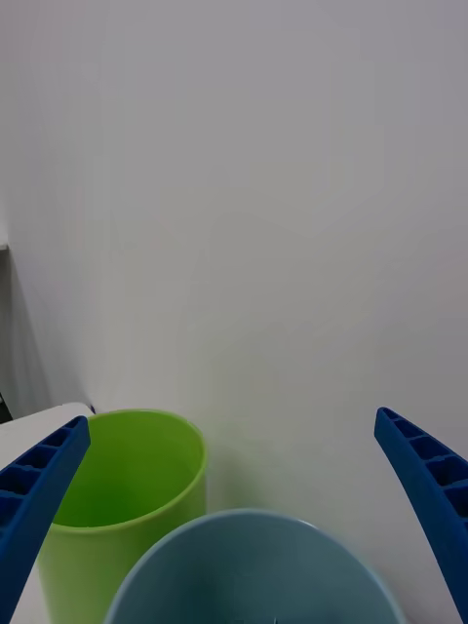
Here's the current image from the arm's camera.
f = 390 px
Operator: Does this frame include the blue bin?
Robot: Yes
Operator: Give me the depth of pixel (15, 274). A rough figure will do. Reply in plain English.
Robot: I'd estimate 121 cm.
